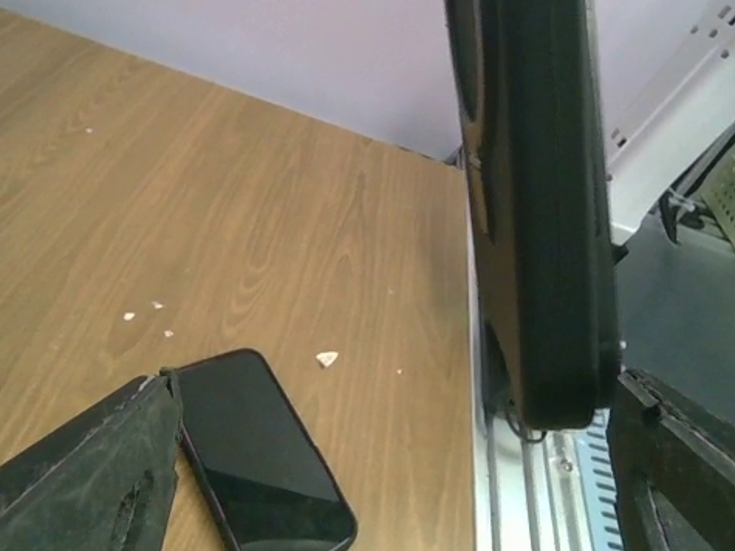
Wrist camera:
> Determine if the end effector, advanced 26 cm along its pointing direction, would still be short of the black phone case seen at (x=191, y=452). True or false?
false
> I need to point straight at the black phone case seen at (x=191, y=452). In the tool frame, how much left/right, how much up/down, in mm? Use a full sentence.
In the gripper frame, pointing the fingers straight at the black phone case seen at (x=191, y=452) calls for a shift of 120 mm to the left and 232 mm down.
